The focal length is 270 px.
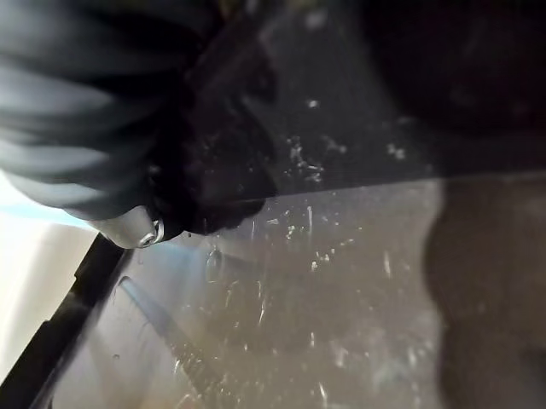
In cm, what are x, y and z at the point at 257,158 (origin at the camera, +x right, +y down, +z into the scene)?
(-0.1, -1.6, 7.4)

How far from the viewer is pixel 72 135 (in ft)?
0.205

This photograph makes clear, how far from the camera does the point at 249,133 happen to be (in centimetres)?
6.9

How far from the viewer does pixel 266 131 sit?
2.63 inches

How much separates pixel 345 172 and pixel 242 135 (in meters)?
0.028

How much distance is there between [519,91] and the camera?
40 millimetres

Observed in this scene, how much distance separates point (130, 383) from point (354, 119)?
0.396 ft

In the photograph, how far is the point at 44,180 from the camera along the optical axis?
0.070 metres

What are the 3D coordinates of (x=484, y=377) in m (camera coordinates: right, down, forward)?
(0.032, 0.023, 0.038)

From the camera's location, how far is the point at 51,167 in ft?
0.220

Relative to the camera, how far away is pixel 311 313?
0.201 ft

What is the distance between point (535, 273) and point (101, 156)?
8.9cm

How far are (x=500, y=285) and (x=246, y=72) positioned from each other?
0.191ft

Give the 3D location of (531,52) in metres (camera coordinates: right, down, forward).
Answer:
(0.038, -0.023, 0.036)

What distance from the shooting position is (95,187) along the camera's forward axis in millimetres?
75

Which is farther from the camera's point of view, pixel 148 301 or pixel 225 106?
pixel 148 301

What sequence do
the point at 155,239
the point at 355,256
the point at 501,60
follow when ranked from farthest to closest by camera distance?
the point at 155,239 → the point at 355,256 → the point at 501,60

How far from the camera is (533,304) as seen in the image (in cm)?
3.7

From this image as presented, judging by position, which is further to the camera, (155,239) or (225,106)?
(155,239)

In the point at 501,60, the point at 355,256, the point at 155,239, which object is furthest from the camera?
the point at 155,239

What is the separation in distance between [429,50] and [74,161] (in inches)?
3.06

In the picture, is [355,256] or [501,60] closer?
[501,60]

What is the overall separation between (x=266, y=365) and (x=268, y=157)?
53 mm
